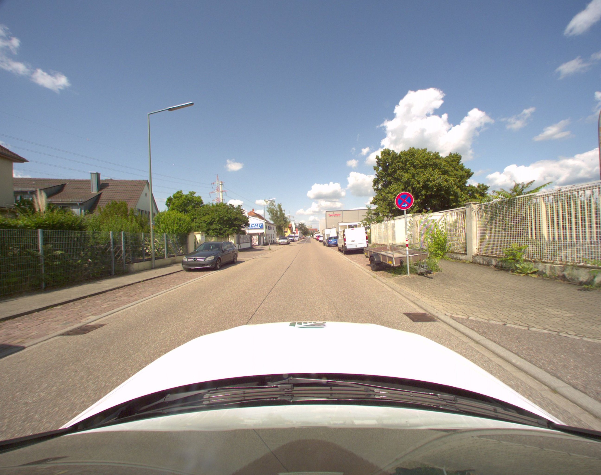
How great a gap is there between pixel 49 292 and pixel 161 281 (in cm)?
295

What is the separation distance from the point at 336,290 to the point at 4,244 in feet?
32.9

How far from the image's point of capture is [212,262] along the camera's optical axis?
11226 millimetres

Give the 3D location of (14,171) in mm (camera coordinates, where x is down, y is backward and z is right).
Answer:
(-4192, -14886, -19209)

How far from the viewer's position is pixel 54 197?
25060 mm

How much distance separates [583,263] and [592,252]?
0.38 metres

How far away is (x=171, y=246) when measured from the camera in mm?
15564

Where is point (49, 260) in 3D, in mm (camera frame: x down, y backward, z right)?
(772, -7372, -8380)

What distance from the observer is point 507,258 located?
6.93 m

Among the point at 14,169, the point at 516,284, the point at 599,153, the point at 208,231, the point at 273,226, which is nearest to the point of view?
the point at 516,284

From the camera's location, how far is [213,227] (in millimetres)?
25176

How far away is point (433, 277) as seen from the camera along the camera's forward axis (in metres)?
7.03

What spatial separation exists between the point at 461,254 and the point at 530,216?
116 inches

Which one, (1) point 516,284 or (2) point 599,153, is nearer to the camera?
(1) point 516,284

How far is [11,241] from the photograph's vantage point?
752cm

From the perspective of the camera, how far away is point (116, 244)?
34.4 ft

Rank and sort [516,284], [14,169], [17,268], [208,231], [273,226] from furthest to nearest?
[273,226], [208,231], [14,169], [17,268], [516,284]

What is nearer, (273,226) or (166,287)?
(166,287)

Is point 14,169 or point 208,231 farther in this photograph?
point 208,231

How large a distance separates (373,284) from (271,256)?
42.1 feet

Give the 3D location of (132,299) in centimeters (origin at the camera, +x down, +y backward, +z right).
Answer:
(176, -632, -483)

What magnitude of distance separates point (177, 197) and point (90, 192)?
32.5 ft

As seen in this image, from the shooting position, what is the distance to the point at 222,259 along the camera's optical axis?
40.2ft
